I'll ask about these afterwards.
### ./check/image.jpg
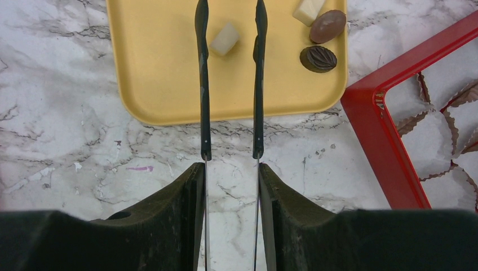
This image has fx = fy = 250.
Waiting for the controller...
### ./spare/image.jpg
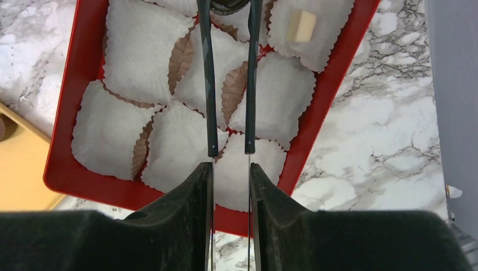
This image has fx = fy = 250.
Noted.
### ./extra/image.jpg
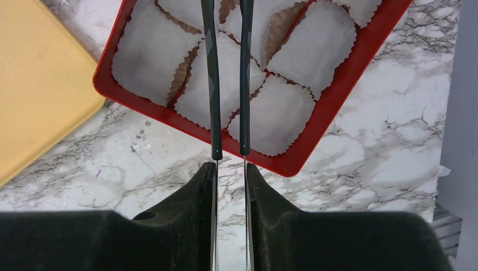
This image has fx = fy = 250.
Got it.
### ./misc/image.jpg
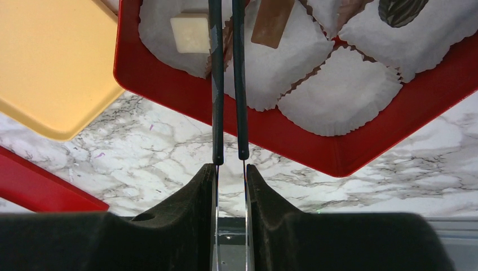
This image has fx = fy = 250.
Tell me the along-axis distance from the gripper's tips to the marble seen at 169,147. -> 11.2 centimeters
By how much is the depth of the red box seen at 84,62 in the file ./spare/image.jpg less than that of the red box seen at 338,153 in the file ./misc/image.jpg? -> 3.4 centimeters
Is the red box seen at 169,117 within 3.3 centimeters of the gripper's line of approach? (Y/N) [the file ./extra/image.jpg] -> N
